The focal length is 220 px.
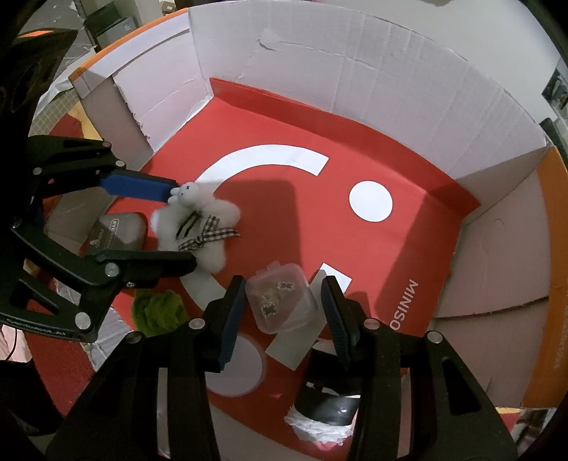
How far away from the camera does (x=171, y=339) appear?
0.06 m

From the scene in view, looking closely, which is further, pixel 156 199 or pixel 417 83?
pixel 156 199

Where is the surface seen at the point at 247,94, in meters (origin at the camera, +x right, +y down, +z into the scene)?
(-0.030, -0.118, 0.161)

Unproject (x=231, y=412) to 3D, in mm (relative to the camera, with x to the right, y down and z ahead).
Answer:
(-30, 107, 95)

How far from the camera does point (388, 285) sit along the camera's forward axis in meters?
0.12

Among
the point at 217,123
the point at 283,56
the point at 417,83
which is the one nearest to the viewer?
the point at 417,83

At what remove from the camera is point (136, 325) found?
0.10 metres

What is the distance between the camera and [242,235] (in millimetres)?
138

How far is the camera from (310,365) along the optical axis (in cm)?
9.2

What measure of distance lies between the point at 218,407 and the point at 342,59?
221 millimetres

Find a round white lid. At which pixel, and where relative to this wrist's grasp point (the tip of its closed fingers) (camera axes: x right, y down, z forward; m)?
(241, 369), offset (-0.022, 0.035, -0.031)

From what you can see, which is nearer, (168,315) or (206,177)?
(168,315)

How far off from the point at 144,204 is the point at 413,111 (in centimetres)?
19.7

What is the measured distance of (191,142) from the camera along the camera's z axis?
0.16 meters

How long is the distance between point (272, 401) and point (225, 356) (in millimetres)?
64

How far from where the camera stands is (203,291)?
4.89 inches

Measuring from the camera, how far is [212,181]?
0.497 feet

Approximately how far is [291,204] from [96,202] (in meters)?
0.16

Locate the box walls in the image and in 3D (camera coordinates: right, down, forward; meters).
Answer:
(355, 71), at (0.044, -0.097, 0.101)
